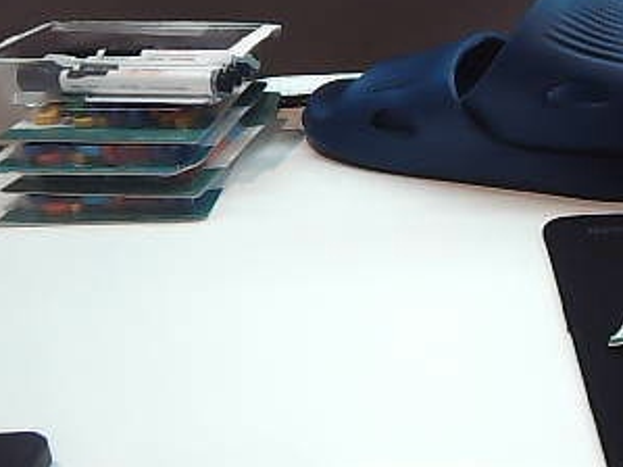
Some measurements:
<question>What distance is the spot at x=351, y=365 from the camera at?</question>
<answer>It's 421 millimeters away.</answer>
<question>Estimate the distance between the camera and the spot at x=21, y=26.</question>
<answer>It's roughly 785 millimeters from the lens.</answer>
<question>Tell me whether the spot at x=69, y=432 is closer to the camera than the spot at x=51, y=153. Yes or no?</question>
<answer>Yes</answer>
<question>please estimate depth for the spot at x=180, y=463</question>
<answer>I'd estimate 372 millimeters.</answer>
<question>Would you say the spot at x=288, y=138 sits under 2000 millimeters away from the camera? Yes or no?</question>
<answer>Yes</answer>
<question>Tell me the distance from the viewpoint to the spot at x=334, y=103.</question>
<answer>Somewhere near 658 millimeters.</answer>
